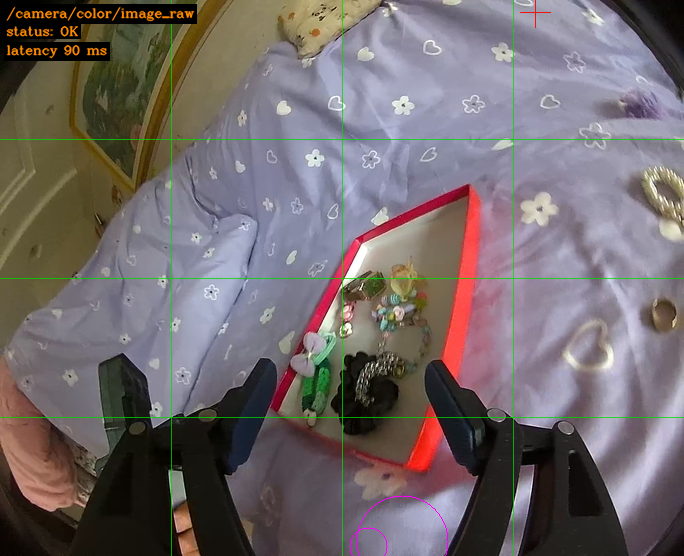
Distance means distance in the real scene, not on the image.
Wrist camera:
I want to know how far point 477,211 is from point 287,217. 53.7 cm.
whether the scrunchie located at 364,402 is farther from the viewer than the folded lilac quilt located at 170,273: No.
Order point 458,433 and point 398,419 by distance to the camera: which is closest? Point 458,433.
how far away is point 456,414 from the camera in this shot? 7.8 cm.
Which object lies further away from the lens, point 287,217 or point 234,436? Point 287,217.
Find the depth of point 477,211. 25.1 cm.
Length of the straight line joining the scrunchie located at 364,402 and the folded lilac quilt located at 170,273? 83.7 cm.
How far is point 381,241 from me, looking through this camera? 39.0 cm.
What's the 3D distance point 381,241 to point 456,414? 33.4 cm.
